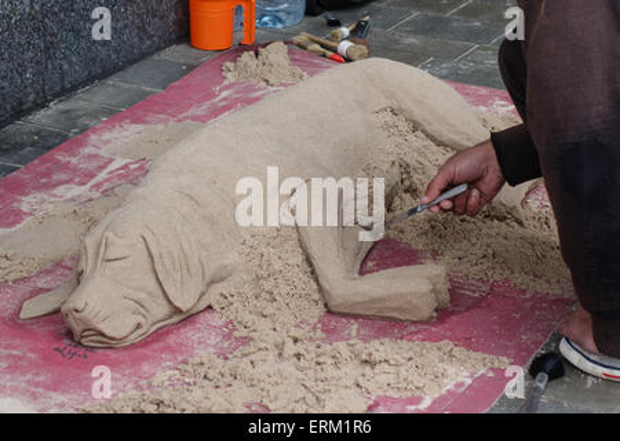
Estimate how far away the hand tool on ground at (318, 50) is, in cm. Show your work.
Edge pixels: (293, 36), (344, 62)
Actual size: about 37.7 cm
Size in the image = sqrt((344 - 293)^2 + (62 - 36)^2) = 57 px
Focal length: about 950 px
Depth = focal length * actual size / size in the image = 950 * 37.7 / 57 = 628.3 cm
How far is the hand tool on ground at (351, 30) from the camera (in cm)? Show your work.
Edge pixels: (329, 38), (370, 23)
Actual size: about 30.2 cm
Size in the image = sqrt((370 - 329)^2 + (38 - 23)^2) = 44 px
Depth = focal length * actual size / size in the image = 950 * 30.2 / 44 = 652.0 cm
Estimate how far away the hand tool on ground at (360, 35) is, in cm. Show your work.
Edge pixels: (367, 16), (364, 54)
Actual size: about 27.4 cm
Size in the image = sqrt((367 - 364)^2 + (54 - 16)^2) = 38 px
Depth = focal length * actual size / size in the image = 950 * 27.4 / 38 = 685.0 cm
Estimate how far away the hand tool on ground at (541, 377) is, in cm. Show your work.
Edge pixels: (547, 351), (536, 412)
Actual size: about 21.2 cm
Size in the image = sqrt((547 - 536)^2 + (412 - 351)^2) = 62 px
Depth = focal length * actual size / size in the image = 950 * 21.2 / 62 = 324.8 cm
